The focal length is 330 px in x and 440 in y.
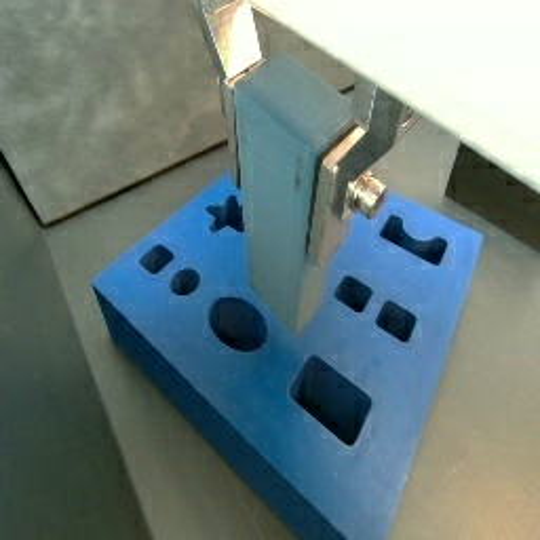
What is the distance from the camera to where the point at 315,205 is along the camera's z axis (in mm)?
126

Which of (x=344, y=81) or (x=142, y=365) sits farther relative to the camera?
(x=344, y=81)

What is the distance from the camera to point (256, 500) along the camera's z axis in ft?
0.682

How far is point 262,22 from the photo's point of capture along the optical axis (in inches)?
20.33

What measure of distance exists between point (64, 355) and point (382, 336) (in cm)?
22.3

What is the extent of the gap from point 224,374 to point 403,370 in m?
0.111

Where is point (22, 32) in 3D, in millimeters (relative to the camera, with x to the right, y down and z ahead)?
(-270, -201, 367)

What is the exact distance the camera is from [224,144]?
48.3 centimetres

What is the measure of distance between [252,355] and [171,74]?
1.168 ft

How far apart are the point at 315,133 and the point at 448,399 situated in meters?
0.213

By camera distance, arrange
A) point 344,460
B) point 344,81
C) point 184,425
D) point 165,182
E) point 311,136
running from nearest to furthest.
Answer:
point 311,136 < point 344,460 < point 184,425 < point 165,182 < point 344,81

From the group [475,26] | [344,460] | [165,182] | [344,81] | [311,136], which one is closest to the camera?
[475,26]

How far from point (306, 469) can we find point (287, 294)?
69 mm

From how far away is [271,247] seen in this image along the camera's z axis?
0.160m

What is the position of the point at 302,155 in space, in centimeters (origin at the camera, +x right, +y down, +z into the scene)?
(1.3, -3.0, 11.2)

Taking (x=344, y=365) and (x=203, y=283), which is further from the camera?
(x=203, y=283)

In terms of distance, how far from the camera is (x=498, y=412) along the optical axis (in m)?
0.242

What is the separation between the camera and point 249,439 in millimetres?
179

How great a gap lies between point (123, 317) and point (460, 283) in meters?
0.249

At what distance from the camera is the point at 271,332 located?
22.0 cm

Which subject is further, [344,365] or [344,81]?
[344,81]

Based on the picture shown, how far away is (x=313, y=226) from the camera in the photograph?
13.3cm

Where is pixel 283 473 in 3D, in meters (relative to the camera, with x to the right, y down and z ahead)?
(0.010, 0.077, 0.168)
